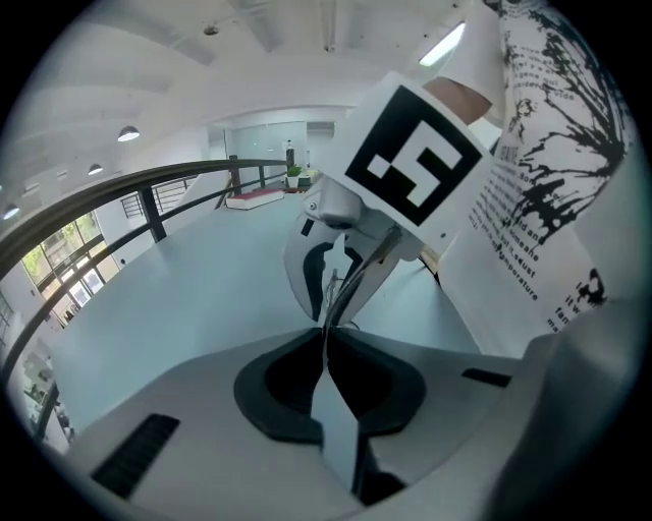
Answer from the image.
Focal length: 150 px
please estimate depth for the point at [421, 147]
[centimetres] 7.0
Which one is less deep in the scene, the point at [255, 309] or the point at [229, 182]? point at [255, 309]
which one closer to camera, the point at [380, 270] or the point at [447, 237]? point at [447, 237]
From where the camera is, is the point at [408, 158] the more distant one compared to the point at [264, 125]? no
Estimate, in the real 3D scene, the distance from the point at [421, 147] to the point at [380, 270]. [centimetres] 10.2
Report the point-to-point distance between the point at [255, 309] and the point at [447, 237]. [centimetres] 23.6
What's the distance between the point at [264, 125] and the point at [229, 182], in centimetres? 247.4
